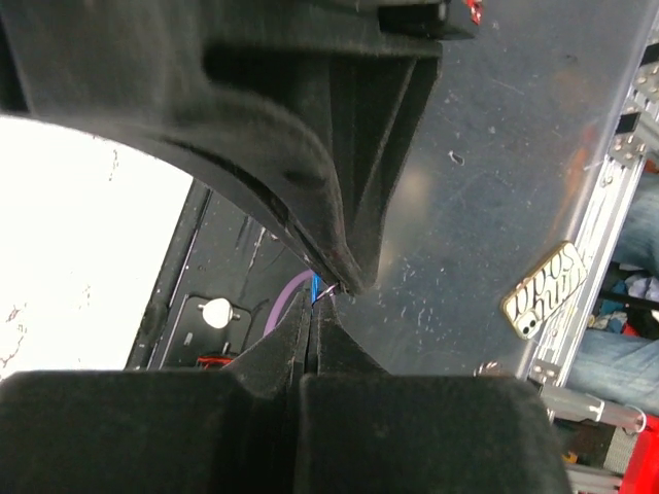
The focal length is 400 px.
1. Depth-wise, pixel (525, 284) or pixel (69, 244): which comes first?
pixel (69, 244)
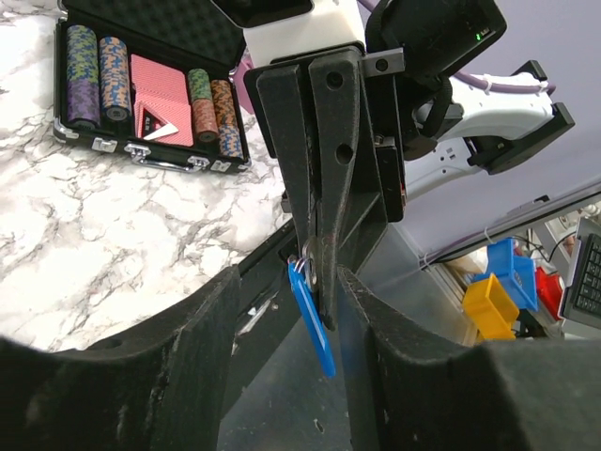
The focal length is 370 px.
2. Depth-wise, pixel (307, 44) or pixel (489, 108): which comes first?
pixel (307, 44)
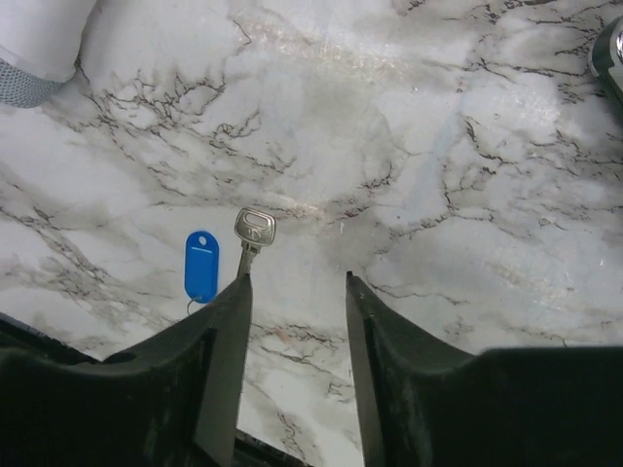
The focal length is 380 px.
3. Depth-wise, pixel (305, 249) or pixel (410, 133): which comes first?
pixel (410, 133)
